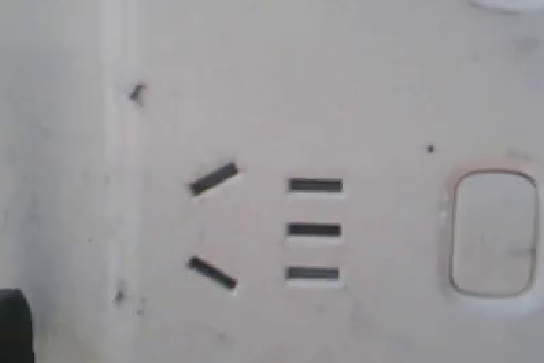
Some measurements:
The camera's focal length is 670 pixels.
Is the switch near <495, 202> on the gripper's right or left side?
Hmm, right.

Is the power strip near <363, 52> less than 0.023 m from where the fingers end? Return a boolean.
false

